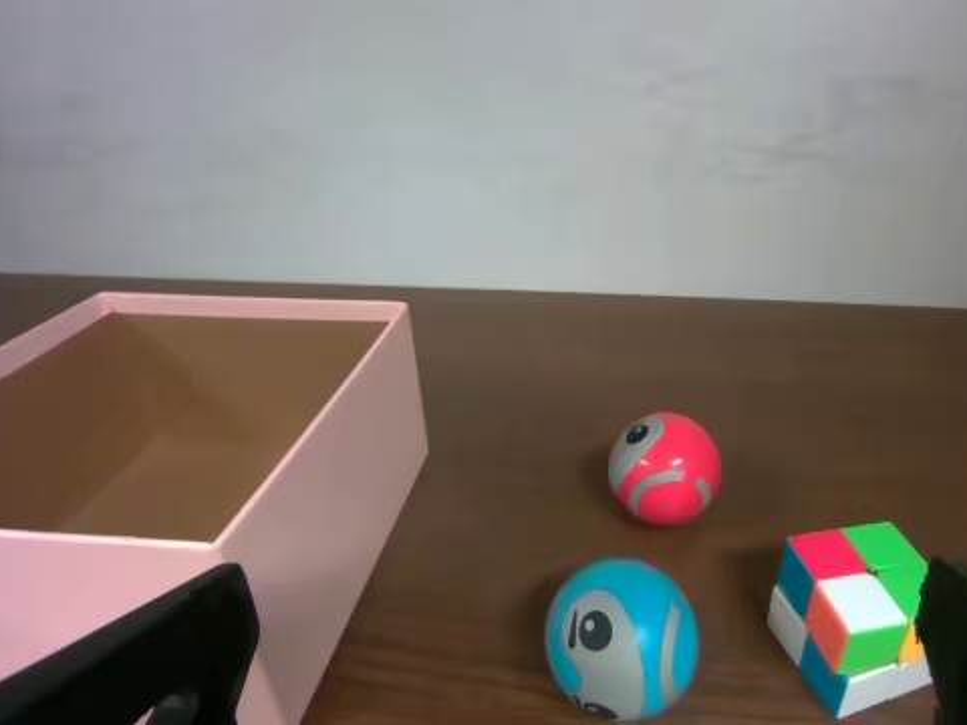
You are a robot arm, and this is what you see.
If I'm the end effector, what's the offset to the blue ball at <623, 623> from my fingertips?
right 0.018 meters, down 0.112 meters, forward 0.102 meters
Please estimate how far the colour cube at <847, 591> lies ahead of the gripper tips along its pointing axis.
0.121 meters
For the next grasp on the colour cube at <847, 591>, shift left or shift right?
right
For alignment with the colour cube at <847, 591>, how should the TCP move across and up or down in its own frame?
right 0.107 meters, down 0.115 meters
